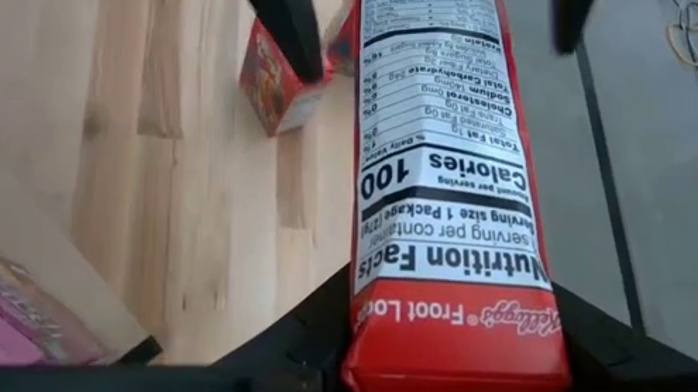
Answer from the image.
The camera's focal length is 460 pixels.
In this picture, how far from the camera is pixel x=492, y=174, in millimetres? 80
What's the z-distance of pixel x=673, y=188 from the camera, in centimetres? 194.8
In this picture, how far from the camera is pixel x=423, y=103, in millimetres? 87
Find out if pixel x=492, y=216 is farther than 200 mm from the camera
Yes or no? no
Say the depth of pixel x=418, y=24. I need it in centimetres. 10.2
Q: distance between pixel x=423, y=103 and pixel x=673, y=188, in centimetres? 236.4
